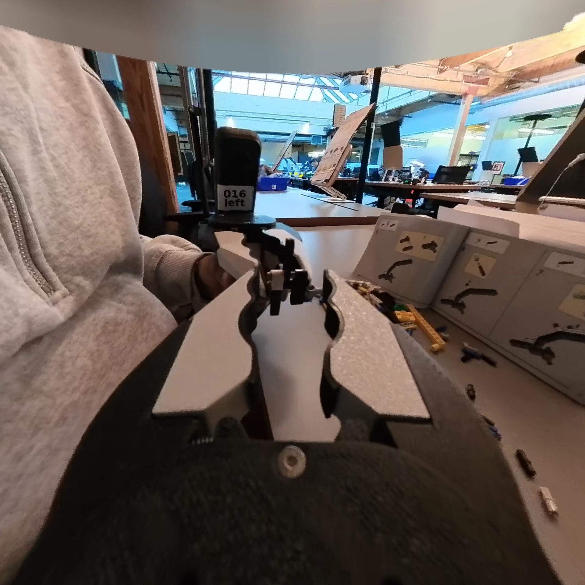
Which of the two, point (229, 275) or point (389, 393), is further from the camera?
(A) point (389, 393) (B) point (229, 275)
(B) point (229, 275)
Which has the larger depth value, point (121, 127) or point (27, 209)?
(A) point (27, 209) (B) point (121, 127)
(B) point (121, 127)
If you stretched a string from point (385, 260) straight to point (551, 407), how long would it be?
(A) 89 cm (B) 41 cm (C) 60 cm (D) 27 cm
(D) 27 cm
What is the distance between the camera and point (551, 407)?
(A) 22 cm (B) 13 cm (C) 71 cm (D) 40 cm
(A) 22 cm
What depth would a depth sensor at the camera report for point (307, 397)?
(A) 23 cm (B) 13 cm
(A) 23 cm
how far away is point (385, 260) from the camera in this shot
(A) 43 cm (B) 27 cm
(A) 43 cm
